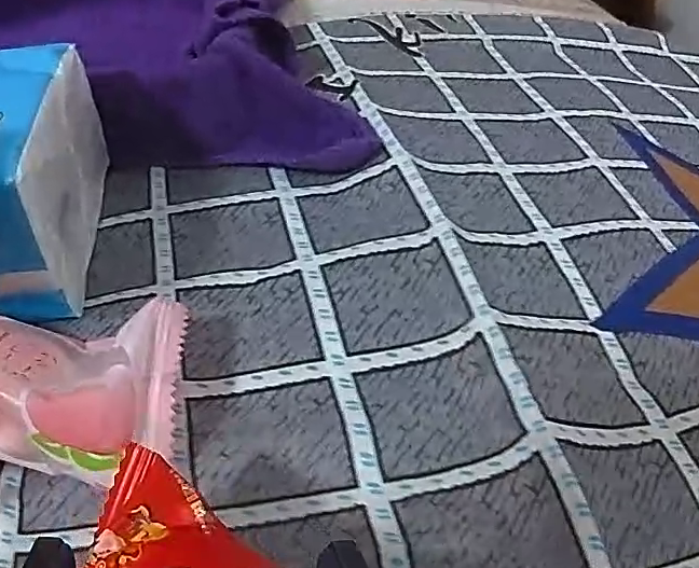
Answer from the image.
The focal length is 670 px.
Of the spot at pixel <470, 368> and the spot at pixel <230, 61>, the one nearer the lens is the spot at pixel <470, 368>.
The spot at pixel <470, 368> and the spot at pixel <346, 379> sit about 3 centimeters from each other.
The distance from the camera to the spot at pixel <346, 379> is 17 centimeters.
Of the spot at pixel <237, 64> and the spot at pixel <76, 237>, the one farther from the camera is the spot at pixel <237, 64>.
